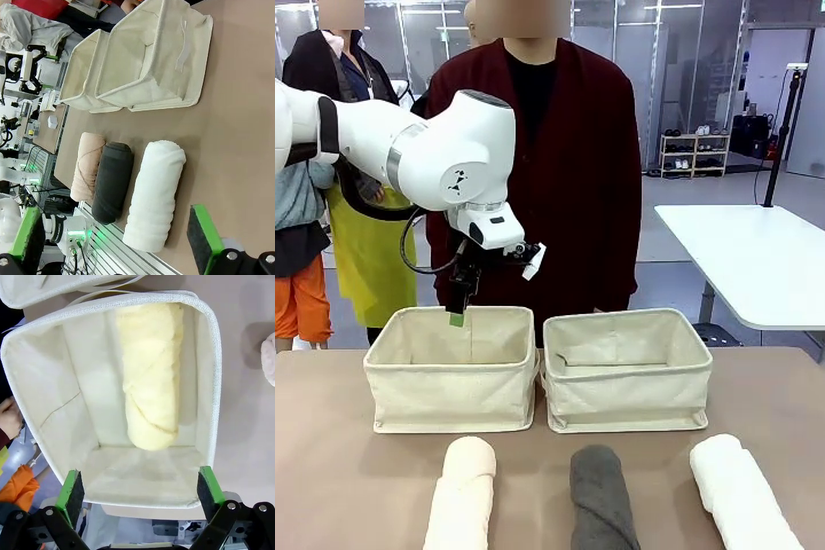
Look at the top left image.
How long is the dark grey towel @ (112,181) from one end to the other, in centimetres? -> Roughly 21.1 centimetres at its longest.
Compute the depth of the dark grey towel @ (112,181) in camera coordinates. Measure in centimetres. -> Somewhere near 63.3 centimetres.
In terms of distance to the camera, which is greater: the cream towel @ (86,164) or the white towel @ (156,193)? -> Looks like the cream towel.
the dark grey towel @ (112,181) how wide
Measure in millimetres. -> It measures about 83 millimetres.
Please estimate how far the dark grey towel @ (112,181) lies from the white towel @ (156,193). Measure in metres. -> roughly 0.184 metres
